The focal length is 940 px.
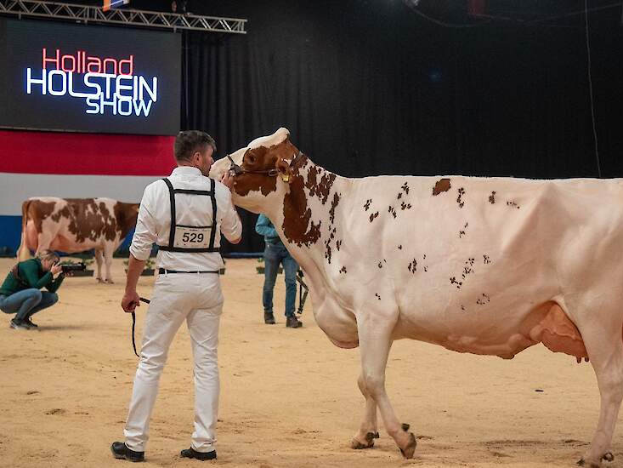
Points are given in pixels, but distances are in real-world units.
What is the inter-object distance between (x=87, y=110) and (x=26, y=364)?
14121 millimetres

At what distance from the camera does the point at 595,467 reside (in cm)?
492

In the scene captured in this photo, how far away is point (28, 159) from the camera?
2214 cm

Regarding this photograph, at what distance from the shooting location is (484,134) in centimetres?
2698

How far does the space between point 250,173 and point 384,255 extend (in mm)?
965

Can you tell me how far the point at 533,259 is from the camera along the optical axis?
5098mm

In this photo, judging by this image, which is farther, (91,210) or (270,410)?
(91,210)

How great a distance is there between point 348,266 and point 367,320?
1.13 ft

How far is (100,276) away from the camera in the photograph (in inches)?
657

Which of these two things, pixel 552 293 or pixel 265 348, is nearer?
pixel 552 293

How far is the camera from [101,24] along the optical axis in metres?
21.8

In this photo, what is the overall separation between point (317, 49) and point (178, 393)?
61.5 ft

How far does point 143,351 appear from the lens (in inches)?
203

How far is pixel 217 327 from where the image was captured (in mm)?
5349

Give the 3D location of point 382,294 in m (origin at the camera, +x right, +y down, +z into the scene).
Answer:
(0.41, 0.34, 5.34)

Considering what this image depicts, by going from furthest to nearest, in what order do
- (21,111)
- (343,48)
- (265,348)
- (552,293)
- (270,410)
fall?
(343,48) > (21,111) > (265,348) > (270,410) > (552,293)

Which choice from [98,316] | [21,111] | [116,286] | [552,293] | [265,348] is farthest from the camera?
[21,111]

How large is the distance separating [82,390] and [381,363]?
291 cm

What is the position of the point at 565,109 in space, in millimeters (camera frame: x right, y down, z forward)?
(7450, -3652, 27407)

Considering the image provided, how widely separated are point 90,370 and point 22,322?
2820 mm

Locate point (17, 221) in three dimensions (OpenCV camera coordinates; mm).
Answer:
(-6782, -284, 22057)

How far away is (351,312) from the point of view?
18.2 ft
